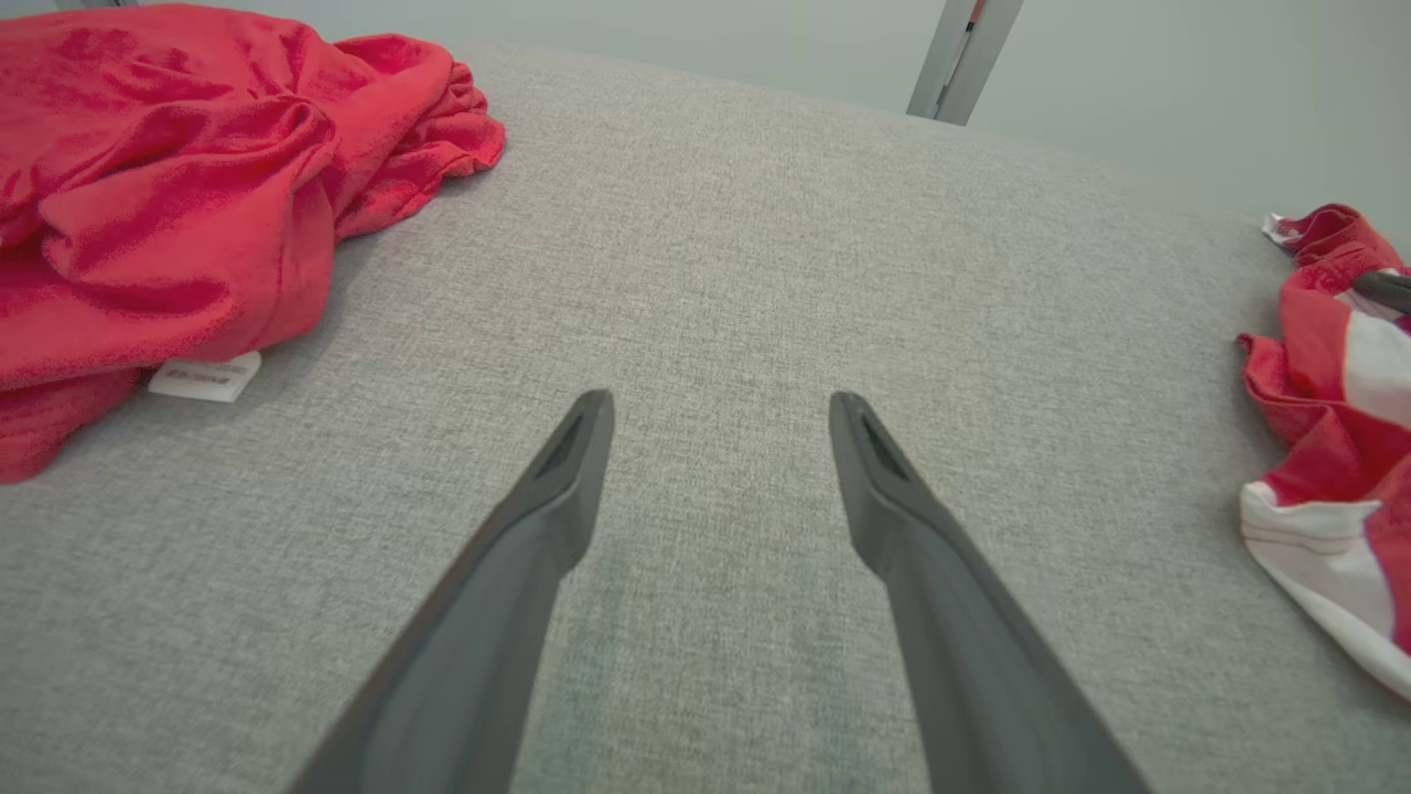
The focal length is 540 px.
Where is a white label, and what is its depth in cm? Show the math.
Pixel: (204, 378)
Edges: (147, 388), (254, 375)
Size in pixels = sqrt((254 - 147)^2 + (388 - 375)^2) = 108 px
Real size ≈ 2.9 cm
Distance = focal length * real size / size in pixels = 540 * 2.9 / 108 = 14.5 cm
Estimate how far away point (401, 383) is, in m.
0.156
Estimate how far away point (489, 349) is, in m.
0.167
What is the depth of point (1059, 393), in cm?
18.2
